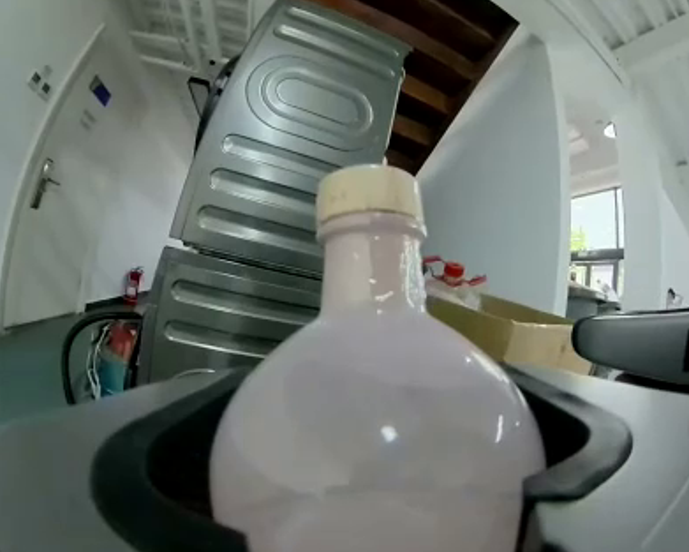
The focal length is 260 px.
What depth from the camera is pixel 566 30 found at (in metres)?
0.75

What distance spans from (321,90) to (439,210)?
4.291 ft

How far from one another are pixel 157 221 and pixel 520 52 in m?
3.74

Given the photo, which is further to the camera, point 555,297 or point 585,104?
point 585,104

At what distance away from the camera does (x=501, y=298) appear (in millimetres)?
1068

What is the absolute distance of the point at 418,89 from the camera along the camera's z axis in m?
1.39

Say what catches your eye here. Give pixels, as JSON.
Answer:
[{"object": "cream cap", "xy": [370, 194]}]

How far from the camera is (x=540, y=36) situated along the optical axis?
33.81 inches

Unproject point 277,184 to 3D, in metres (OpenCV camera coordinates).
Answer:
(-0.165, -0.217, 0.612)

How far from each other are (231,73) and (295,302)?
24.15 inches

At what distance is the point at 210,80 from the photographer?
1873 millimetres

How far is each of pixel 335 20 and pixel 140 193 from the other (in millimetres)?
2659

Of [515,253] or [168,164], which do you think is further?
[168,164]

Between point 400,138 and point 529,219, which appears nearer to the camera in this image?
point 529,219

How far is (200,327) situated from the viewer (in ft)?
1.91

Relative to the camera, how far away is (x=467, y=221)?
1.42 metres

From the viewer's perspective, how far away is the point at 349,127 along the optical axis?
2.135 ft

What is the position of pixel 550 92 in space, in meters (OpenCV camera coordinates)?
(1.013, -0.891, 0.891)
